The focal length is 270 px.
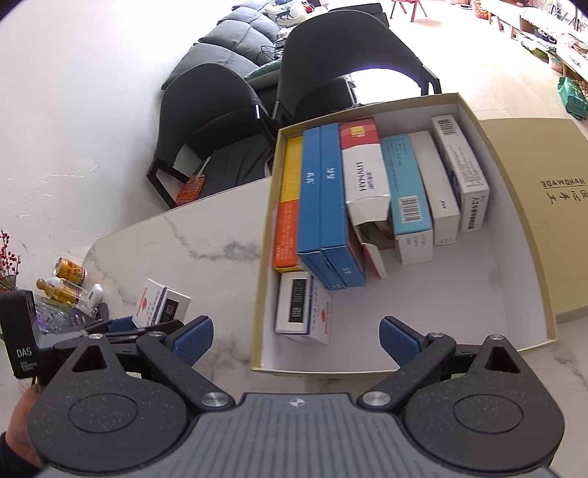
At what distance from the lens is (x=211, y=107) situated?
968 mm

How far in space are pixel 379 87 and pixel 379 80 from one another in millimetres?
97

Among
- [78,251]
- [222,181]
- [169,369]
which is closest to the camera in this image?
[169,369]

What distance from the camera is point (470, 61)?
1.44 m

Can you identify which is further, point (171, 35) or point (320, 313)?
point (171, 35)

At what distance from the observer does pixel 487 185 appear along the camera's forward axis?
0.727ft

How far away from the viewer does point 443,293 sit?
0.27m

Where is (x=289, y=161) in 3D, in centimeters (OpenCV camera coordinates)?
(-0.9, -11.2, 31.7)

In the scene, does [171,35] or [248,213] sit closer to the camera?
[248,213]

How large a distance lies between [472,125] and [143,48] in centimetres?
139.8

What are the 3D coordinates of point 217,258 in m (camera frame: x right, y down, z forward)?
(-0.127, 0.006, 0.431)

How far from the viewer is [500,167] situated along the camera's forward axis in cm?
19.8

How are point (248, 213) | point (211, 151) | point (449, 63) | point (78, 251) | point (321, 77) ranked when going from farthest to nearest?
point (449, 63)
point (211, 151)
point (321, 77)
point (78, 251)
point (248, 213)

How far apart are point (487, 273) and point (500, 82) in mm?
2019

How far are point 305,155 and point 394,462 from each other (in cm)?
30.4

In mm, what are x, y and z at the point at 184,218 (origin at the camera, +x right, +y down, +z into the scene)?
(-222, -73, 514)

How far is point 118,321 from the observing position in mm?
270

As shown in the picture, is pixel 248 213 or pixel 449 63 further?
pixel 449 63

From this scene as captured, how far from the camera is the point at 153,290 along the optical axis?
265 millimetres

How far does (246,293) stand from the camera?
1.248ft

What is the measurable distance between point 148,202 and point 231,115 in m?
0.48

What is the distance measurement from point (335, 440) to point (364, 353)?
0.853ft

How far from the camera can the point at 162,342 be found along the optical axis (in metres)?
0.09
